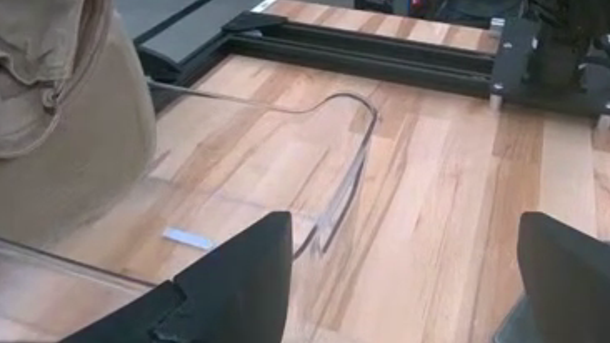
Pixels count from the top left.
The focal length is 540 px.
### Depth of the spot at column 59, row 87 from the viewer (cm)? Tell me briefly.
Around 35.4 cm.

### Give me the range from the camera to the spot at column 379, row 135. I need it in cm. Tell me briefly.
Depth: 49.4 cm.

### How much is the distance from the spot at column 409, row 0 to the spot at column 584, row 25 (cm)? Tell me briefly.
Just about 148.1 cm.

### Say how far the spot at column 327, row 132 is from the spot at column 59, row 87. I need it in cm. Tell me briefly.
Straight line: 23.0 cm.

